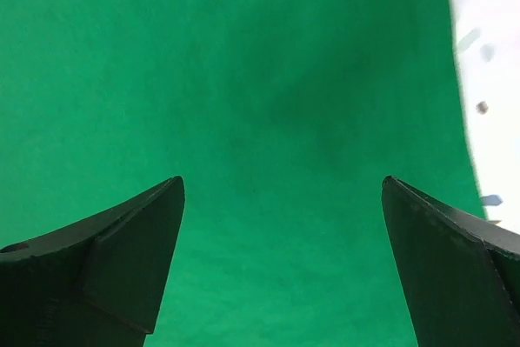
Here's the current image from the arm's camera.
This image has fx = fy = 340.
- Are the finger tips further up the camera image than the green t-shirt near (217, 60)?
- No
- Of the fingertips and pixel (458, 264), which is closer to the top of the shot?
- The fingertips
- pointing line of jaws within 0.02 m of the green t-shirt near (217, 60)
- No
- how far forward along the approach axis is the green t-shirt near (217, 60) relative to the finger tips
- 3.1 in
